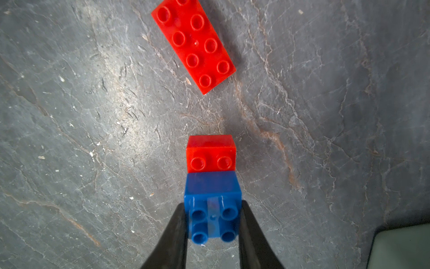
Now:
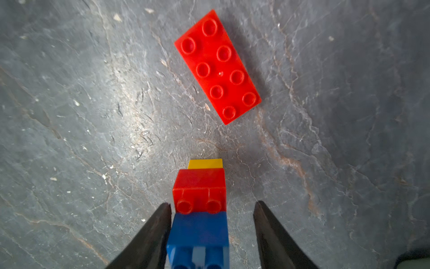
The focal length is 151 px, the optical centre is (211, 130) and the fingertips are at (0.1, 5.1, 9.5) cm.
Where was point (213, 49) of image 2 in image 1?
[187, 17]
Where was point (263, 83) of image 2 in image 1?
[239, 56]
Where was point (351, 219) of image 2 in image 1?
[330, 191]
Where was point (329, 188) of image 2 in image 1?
[307, 160]
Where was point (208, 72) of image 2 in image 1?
[184, 41]
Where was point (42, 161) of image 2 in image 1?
[30, 139]
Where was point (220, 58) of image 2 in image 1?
[194, 26]
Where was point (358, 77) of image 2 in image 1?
[328, 49]
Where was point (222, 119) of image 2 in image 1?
[200, 88]
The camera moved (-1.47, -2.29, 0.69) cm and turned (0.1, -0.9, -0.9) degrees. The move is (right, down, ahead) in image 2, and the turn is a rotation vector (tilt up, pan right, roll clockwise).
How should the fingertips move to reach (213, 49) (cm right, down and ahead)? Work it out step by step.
Match in image 1: (187, 17)
Lens distortion: small, but non-square pixels can throw off triangulation
Depth by eye ≈ 9.7 cm
Right of the camera ≈ 0.1 cm
Down from the camera ≈ -4.9 cm
From the fingertips = (right, down, depth) − fingertips = (0.1, -4.9, 9.7) − (0.1, 5.1, 9.5) = (0.0, -10.0, 0.2) cm
If I closed now, would that point be between the fingertips? no
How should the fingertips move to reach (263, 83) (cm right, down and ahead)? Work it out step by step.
Match in image 1: (239, 56)
Lens distortion: small
Corrected for the turn = (239, 56) rotated by (-0.1, 0.9, 0.9) degrees = (243, 57)
Disparity in y = 57 − 83 = -26 px
Pixels from centre = 57 − 130 = -73 px
Depth = (focal length × move down − pixels from centre × move ahead) ÷ disparity = (151 × (-2.29) − (-73) × 0.69) ÷ (-26) = (-345.79 − (-50.37)) ÷ (-26) = -295.42 ÷ (-26) = 11.4 cm
Right of the camera ≈ 3.9 cm
Down from the camera ≈ -3.3 cm
From the fingertips = (right, down, depth) − fingertips = (3.9, -3.3, 11.4) − (0.1, 5.1, 9.5) = (3.8, -8.4, 1.9) cm
If I closed now, would that point be between the fingertips? no
